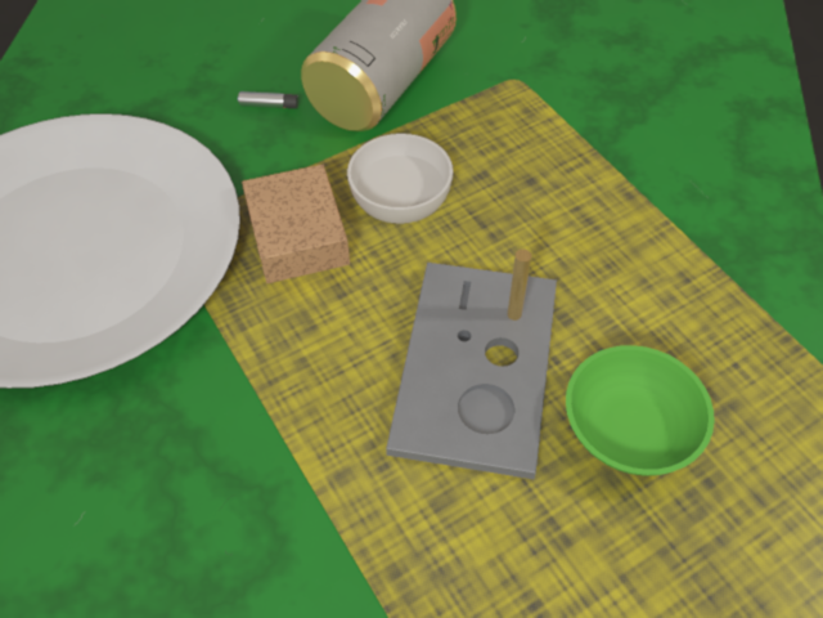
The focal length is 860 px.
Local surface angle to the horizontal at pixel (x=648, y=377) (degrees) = 48
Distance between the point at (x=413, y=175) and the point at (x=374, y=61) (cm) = 8.2
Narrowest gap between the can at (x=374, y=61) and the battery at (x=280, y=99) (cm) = 1.5
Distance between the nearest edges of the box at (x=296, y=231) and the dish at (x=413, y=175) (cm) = 1.4
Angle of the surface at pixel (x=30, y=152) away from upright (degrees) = 69
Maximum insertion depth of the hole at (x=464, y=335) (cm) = 0.7
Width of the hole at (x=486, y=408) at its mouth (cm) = 3.3
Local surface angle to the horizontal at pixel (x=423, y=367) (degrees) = 0
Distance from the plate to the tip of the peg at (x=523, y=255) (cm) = 5.7
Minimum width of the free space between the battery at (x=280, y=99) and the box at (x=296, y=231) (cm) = 8.6
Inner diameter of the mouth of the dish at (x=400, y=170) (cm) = 6.7
